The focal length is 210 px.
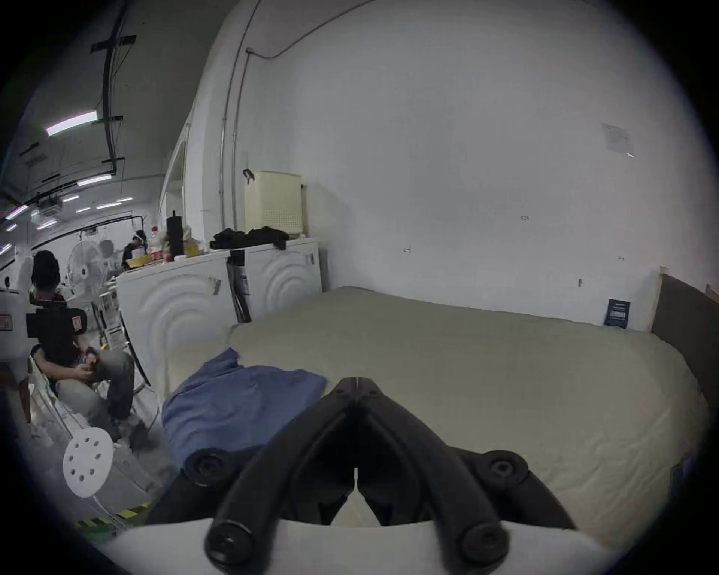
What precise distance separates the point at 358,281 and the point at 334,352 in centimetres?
83.5

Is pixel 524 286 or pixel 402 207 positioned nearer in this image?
pixel 524 286

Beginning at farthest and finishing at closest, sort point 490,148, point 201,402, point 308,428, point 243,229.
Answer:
point 243,229 → point 490,148 → point 201,402 → point 308,428

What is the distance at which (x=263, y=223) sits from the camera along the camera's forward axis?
4.092ft

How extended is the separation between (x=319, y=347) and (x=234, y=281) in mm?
693

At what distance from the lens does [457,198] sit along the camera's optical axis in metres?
0.967

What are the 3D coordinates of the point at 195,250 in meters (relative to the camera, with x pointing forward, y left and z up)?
(0.888, 0.859, 0.196)

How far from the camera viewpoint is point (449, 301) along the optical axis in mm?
1118

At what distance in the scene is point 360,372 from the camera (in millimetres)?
554

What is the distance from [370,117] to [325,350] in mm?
1386

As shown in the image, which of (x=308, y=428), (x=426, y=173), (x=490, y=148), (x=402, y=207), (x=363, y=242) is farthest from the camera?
(x=363, y=242)

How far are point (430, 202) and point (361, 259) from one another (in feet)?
1.879

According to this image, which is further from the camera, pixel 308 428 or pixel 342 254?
pixel 342 254

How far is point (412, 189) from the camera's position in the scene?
1091mm

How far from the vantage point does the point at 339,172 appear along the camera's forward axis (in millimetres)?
1331

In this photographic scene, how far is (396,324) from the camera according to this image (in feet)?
2.792

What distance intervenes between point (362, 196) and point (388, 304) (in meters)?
0.705

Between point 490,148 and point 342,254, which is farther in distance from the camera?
point 342,254

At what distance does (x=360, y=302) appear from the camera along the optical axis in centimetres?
113.5

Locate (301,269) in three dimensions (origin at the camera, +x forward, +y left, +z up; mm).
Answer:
(1307, 368, 118)

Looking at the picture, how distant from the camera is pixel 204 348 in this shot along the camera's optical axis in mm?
653

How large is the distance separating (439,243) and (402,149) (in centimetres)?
59.1

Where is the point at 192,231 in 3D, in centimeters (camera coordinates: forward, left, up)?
(165.0, 166.9, 56.0)
